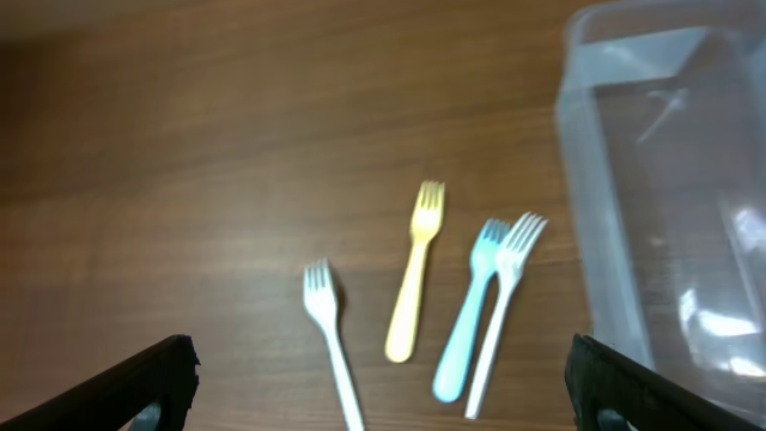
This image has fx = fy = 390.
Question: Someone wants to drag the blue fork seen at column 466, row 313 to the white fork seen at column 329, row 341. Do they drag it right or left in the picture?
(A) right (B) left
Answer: B

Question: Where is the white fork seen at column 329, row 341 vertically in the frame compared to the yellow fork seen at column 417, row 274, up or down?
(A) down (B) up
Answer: A

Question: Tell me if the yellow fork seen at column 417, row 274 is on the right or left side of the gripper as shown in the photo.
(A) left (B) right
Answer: B

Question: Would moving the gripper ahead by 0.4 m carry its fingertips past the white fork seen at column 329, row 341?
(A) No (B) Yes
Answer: B

